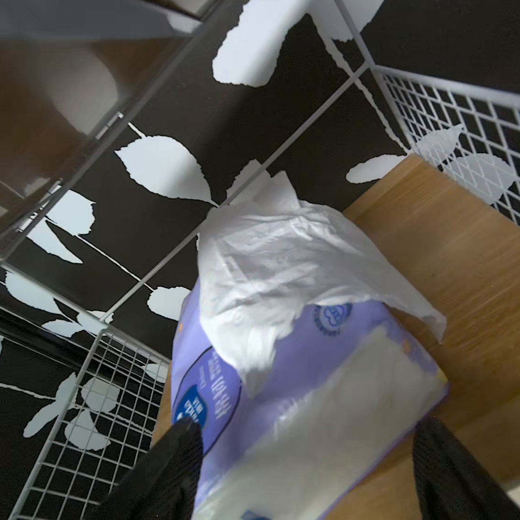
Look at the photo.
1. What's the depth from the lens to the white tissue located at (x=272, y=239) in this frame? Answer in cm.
13.9 cm.
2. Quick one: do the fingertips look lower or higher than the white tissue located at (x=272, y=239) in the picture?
The fingertips are lower in the picture.
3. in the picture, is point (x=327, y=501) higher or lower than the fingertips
In the picture, point (x=327, y=501) appears lower than the fingertips.
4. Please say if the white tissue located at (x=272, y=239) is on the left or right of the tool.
Hmm, left.
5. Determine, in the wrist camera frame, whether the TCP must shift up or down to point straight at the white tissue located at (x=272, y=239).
Direction: up.
